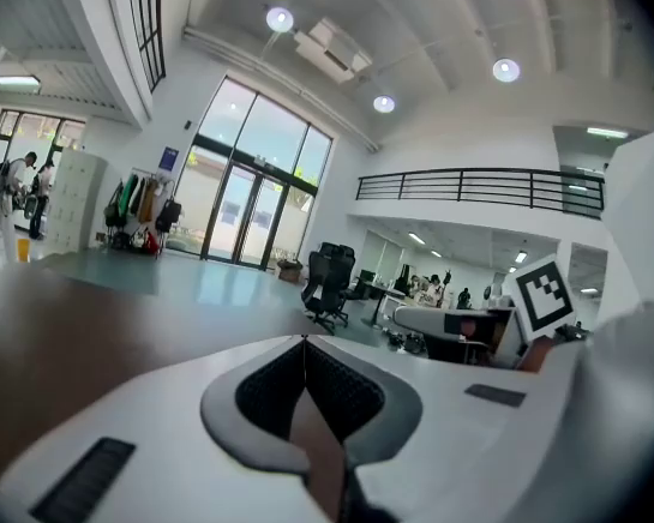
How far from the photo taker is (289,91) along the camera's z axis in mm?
3448

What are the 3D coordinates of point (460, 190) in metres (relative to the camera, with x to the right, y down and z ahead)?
(2.962, -1.493, 3.409)

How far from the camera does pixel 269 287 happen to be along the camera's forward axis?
140.07 inches

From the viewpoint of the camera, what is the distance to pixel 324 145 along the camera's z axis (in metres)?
4.854

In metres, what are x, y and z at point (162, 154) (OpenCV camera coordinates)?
(-3.115, -2.052, 2.277)

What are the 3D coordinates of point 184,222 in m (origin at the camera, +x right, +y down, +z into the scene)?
(-3.085, -0.818, 3.157)

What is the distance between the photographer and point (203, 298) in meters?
2.117

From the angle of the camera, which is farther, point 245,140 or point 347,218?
point 347,218

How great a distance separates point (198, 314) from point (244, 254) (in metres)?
4.115

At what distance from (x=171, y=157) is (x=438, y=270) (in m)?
8.424

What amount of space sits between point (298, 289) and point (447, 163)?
15.261ft

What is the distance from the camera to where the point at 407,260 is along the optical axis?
7182 mm

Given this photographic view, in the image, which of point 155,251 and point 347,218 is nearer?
point 155,251

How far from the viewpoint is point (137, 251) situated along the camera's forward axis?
2358 millimetres

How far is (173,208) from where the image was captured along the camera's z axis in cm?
249.5

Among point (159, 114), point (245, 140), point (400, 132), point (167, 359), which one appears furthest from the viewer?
point (400, 132)

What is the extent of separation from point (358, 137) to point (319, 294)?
16.467 feet

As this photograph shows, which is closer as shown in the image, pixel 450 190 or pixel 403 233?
pixel 450 190

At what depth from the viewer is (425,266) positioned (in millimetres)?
6651

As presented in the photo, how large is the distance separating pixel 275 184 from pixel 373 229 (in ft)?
12.417

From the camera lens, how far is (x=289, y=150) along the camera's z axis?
13.960 feet

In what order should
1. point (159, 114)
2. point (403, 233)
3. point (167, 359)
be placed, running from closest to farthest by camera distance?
point (167, 359) → point (159, 114) → point (403, 233)

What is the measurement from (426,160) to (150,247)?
6.526 m
